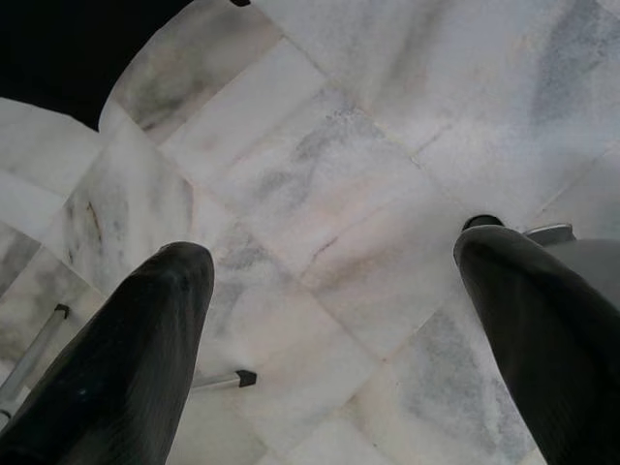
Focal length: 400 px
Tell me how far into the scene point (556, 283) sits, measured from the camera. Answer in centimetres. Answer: 6.9 cm.
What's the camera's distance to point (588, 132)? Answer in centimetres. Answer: 55.7 cm.
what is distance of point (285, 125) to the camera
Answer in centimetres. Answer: 66.9 cm.
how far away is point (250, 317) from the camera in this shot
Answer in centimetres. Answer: 70.5 cm.
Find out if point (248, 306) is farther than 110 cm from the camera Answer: Nope.
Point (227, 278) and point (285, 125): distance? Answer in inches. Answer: 11.4 in.
